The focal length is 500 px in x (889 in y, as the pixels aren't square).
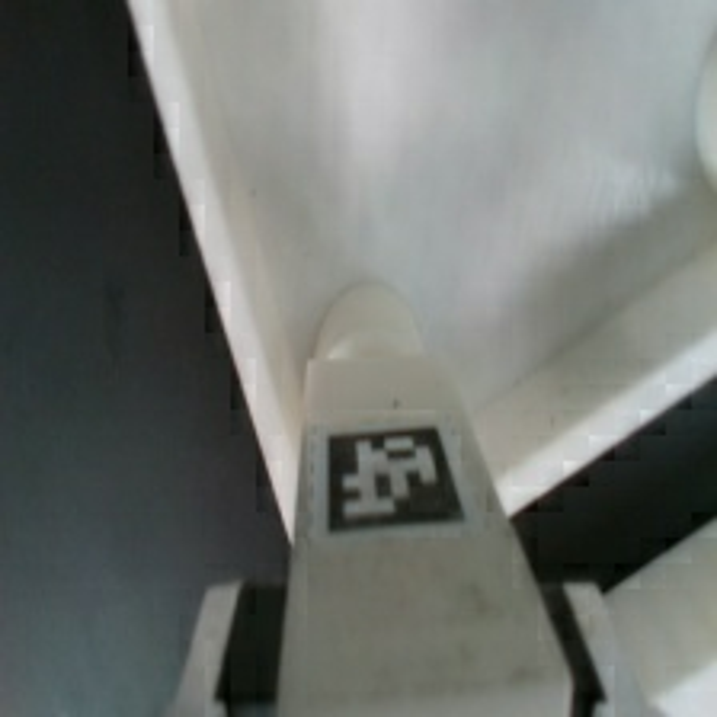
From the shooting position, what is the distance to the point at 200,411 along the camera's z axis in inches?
5.87

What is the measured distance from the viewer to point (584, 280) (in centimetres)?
14.5

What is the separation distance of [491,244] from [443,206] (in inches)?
0.60

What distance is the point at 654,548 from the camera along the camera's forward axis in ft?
0.540

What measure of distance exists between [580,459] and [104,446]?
0.436 feet

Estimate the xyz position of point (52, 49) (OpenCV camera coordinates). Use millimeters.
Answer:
(-80, -44, 130)

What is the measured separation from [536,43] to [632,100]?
2.8 cm

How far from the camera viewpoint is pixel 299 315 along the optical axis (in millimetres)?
143

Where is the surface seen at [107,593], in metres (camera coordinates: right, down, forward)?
(-0.080, 0.042, 0.159)

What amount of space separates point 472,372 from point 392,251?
0.103ft

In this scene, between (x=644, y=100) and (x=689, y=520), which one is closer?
(x=644, y=100)

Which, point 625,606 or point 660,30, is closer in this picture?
point 660,30

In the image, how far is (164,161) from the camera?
0.446ft

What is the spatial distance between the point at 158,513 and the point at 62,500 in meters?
0.028

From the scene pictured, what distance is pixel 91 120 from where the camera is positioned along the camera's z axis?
0.133 metres

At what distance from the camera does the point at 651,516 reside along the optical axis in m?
0.162

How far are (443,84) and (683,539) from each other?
4.53 inches

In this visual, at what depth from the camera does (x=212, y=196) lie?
111mm

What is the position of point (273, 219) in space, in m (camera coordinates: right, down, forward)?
(-0.025, -0.021, 0.138)

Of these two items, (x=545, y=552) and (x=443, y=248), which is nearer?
(x=443, y=248)

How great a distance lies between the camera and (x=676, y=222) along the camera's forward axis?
0.470 feet
